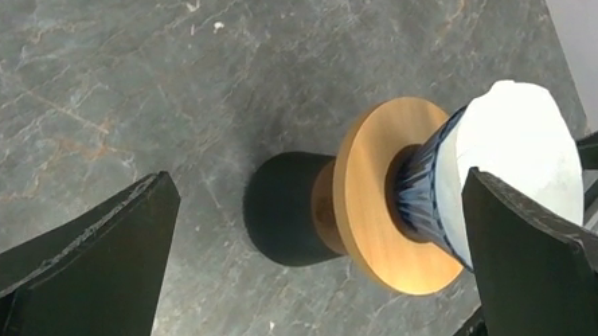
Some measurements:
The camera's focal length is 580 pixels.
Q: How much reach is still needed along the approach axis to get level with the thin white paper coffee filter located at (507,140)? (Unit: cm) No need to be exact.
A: roughly 10 centimetres
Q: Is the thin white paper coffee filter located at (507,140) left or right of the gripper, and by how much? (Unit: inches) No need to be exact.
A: 4 inches to the right
